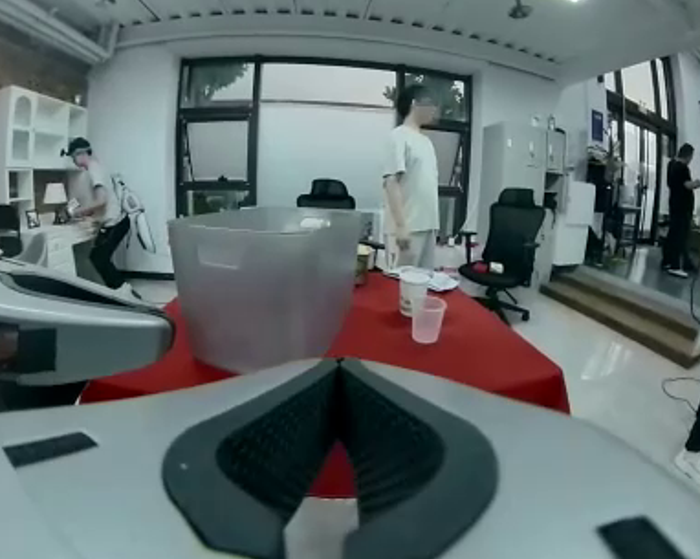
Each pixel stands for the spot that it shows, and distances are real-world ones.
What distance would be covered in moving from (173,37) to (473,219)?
395.0 cm

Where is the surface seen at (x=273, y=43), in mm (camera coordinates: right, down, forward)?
(-797, -2398, 2151)

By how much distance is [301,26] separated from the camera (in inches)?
79.82

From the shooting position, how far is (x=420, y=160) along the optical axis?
1462 millimetres

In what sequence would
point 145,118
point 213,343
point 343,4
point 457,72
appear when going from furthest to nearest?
point 457,72 → point 145,118 → point 343,4 → point 213,343

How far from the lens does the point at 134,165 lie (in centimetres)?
232.3

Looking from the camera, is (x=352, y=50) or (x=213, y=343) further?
(x=352, y=50)

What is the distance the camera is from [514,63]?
92.55 inches

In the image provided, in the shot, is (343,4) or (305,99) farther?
(305,99)

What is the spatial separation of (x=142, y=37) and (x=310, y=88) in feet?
6.594

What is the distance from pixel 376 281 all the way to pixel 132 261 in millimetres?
3085

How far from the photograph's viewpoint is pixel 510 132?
2308 mm

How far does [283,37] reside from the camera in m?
2.076

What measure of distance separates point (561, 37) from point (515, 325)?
3.051 m

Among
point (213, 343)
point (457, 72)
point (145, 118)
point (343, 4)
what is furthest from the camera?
point (457, 72)

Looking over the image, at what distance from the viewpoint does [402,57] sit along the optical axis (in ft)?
8.014

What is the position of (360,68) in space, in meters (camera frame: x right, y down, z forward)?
(0.124, -2.381, 2.584)

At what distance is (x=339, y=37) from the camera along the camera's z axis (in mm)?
2124

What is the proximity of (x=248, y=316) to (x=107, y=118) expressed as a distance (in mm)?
3497

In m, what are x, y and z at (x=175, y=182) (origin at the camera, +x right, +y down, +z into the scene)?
(-1.991, -1.033, 2.679)

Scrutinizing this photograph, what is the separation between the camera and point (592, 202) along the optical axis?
8.314 ft

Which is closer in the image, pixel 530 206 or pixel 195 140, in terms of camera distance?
pixel 530 206

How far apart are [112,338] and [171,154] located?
3317 millimetres
